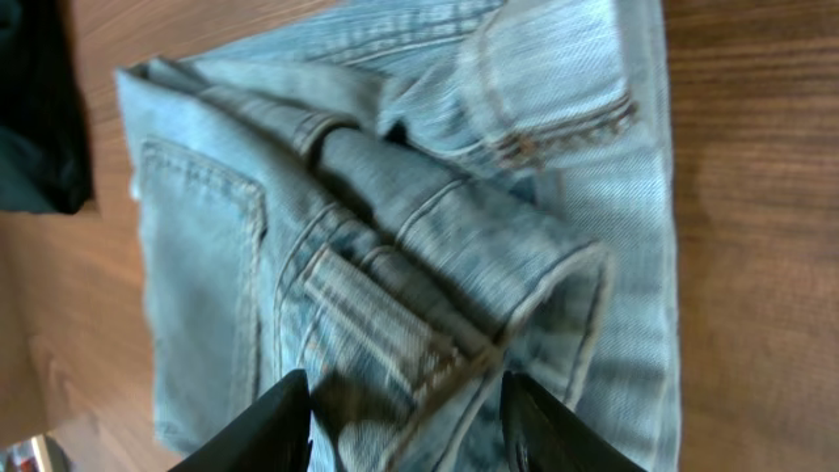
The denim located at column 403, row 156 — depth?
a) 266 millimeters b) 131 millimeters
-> b) 131 millimeters
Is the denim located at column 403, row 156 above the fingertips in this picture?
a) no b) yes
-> b) yes
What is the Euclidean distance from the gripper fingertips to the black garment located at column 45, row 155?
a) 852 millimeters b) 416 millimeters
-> b) 416 millimeters
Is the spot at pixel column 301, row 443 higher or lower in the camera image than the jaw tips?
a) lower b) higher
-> a) lower
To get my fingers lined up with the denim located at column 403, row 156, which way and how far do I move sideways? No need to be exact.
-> left by 4 millimeters
